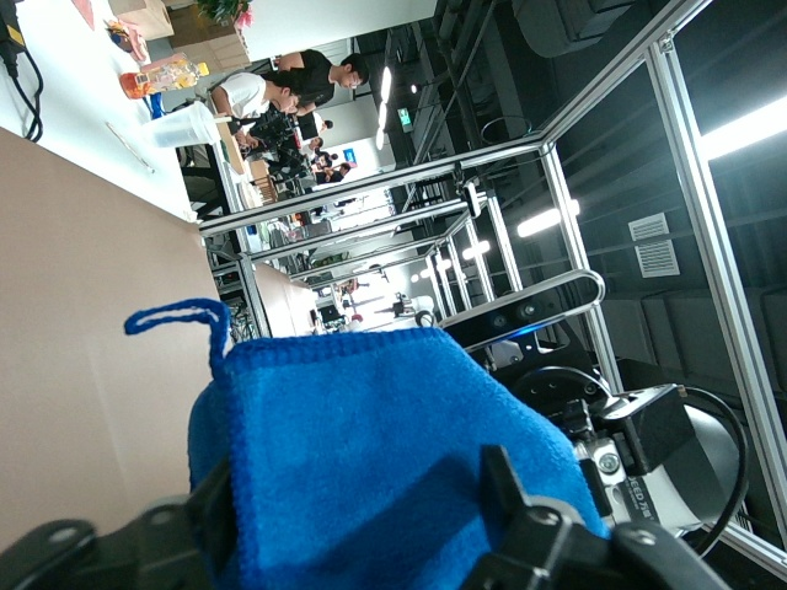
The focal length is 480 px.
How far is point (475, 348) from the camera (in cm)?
26.5
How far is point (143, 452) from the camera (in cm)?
80.1
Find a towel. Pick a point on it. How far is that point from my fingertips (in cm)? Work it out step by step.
Where the fingertips would meet: pixel (367, 480), depth ≈ 16.4 cm
Towel: pixel (353, 433), depth ≈ 15.2 cm
Forward = object depth − fingertip depth = 15.2 − 16.4 = -1.2 cm
Right of the fingertips ≈ -0.4 cm
Down from the fingertips ≈ -2.0 cm
Distance = √(forward² + right² + down²) = √((-1.2)² + (-0.4)² + (-2.0)²) = 2.4 cm
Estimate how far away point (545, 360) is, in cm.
27.3
